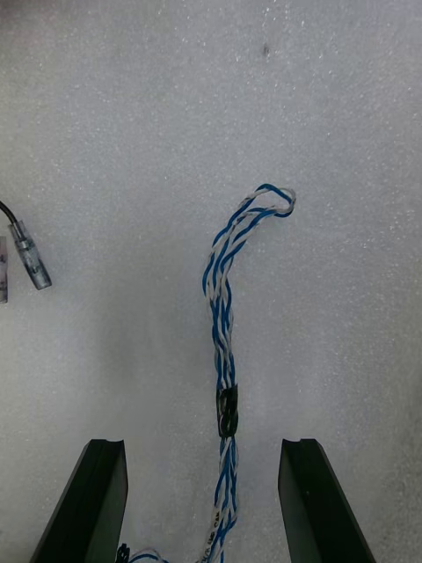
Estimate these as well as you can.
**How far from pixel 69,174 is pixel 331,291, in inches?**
They're about 3.5 in apart.

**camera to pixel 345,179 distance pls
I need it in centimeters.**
Approximately 9.8 cm.

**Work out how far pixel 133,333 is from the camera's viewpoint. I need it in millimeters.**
Roughly 117 mm from the viewpoint.

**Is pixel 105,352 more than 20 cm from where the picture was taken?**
no

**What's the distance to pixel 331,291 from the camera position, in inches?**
4.2 in.

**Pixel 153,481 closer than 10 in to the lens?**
yes

